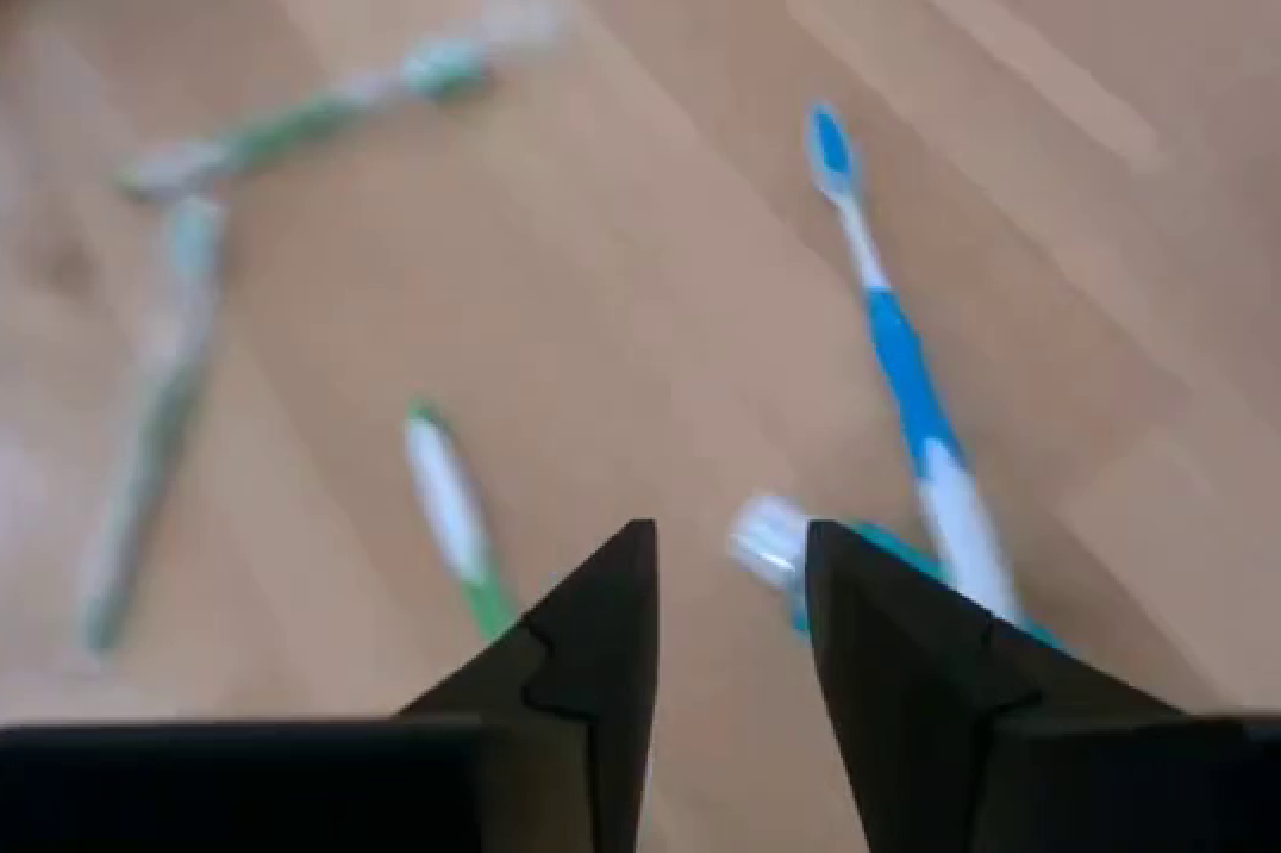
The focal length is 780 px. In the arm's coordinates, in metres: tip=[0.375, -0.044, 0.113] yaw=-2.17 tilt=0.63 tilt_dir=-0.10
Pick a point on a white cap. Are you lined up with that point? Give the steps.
White cap: at (770, 534)
Going straight down, the gripper lands at: (847, 560)
Error right in the picture ≈ -0.022 m
Error up in the picture ≈ 0.008 m
Picture right, in the arm's axes = (cos(yaw), sin(yaw)) = (cos(-2.17), sin(-2.17)) = (-0.564, -0.826)
Picture up, in the arm's axes = (-sin(yaw), cos(yaw)) = (0.826, -0.564)
Move = error right · picture right + error up · picture up = -0.022 · (-0.564, -0.826) + 0.008 · (0.826, -0.564) = (0.019, 0.014) m
Target = tip + move = (0.375, -0.044) + (0.019, 0.014) = (0.394, -0.030) m
Length of the move = √(0.019² + 0.014²) = 0.024 m
Lined up (within 0.02 m)? 0.024 ≥ 0.02, so no
